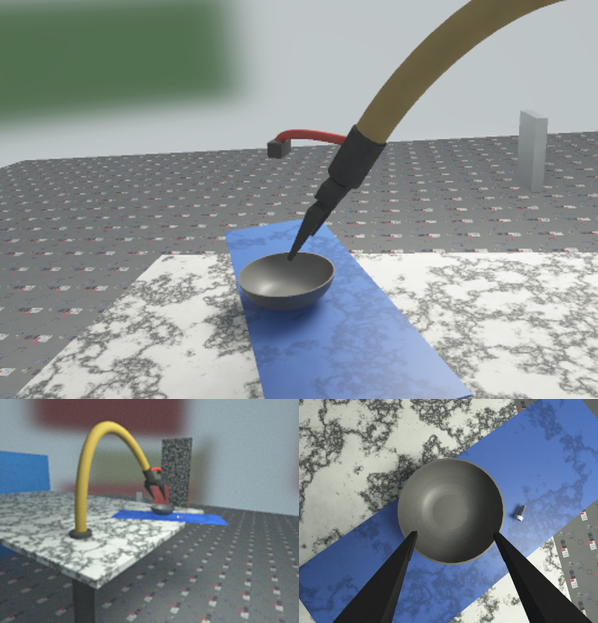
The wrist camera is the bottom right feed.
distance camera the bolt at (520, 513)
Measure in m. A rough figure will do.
It's roughly 0.25 m from the lens.
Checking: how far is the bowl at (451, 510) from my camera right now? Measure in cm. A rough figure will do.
About 25 cm from the camera.
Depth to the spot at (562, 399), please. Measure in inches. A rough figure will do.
11 in from the camera.
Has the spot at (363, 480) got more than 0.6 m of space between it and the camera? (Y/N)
N
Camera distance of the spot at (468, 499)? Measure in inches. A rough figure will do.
The spot at (468, 499) sits about 10 in away.
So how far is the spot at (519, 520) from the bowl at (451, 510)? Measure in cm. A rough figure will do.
It comes to 13 cm.
